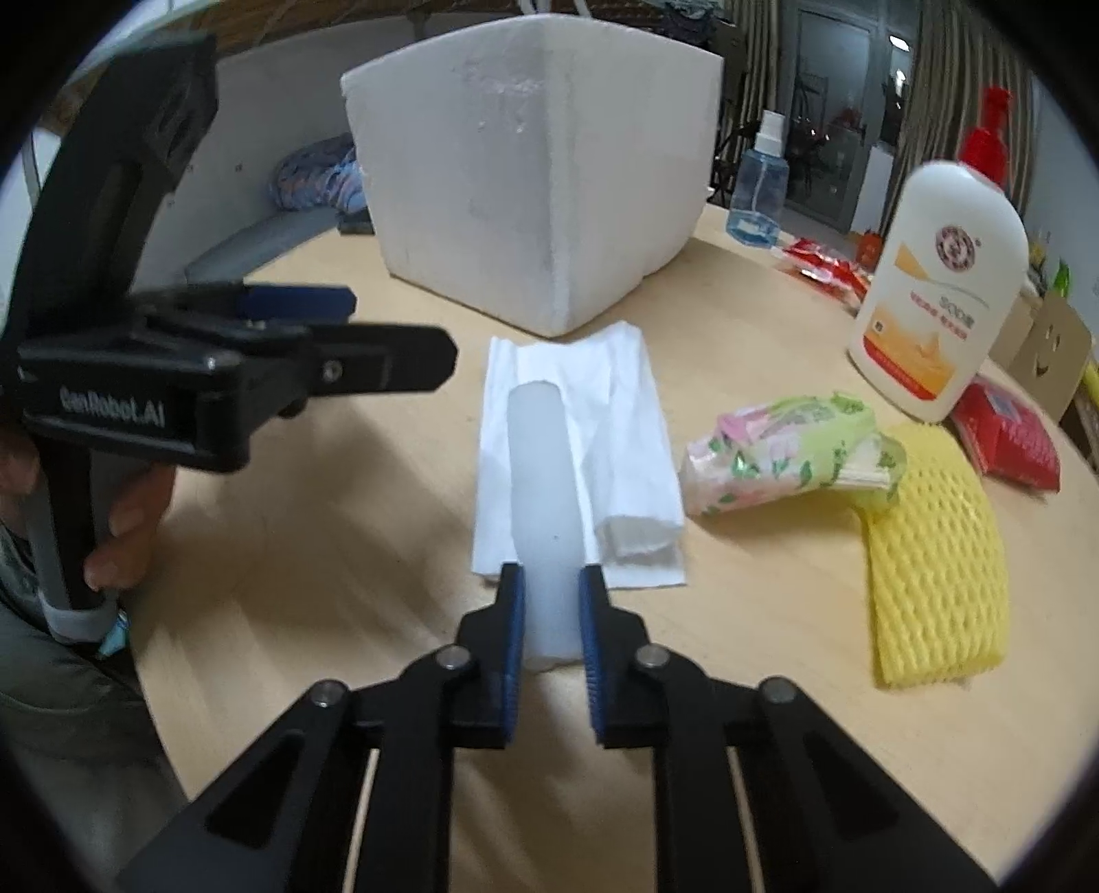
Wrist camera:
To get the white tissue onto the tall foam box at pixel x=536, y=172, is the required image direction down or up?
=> Up
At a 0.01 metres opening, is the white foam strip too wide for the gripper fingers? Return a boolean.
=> True
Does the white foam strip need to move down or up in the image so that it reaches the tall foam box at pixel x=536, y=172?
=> Up
